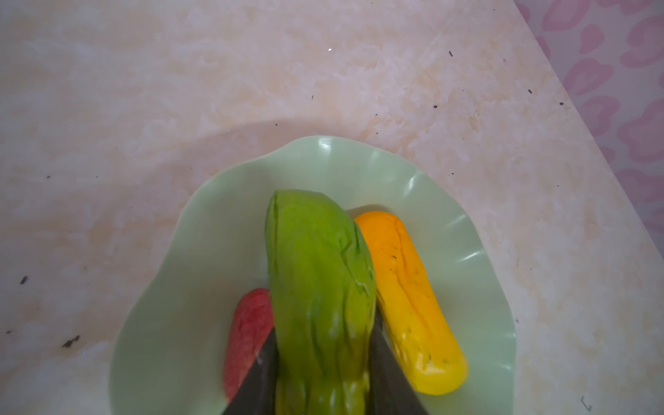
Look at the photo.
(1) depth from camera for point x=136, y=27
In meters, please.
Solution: about 0.203 m
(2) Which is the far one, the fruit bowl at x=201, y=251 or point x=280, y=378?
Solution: the fruit bowl at x=201, y=251
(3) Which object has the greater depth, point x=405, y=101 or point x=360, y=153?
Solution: point x=405, y=101
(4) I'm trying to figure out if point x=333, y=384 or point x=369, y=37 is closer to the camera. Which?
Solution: point x=333, y=384
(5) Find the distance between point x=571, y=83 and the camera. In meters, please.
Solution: about 0.419 m
